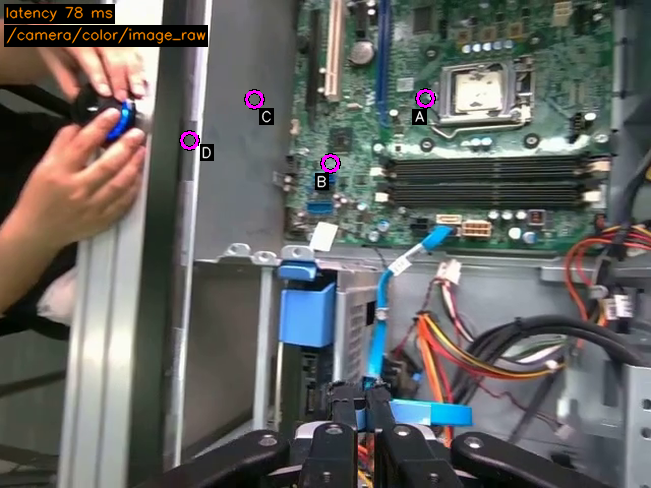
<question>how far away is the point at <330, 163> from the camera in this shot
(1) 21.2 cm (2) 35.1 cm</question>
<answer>(2)</answer>
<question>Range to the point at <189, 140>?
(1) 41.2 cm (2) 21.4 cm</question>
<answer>(2)</answer>
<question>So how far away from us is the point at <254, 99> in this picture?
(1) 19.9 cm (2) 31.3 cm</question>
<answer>(2)</answer>
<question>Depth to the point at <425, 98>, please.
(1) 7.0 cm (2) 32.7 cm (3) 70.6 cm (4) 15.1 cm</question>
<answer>(2)</answer>
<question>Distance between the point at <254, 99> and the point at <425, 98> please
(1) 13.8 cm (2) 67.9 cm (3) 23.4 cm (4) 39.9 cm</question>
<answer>(1)</answer>
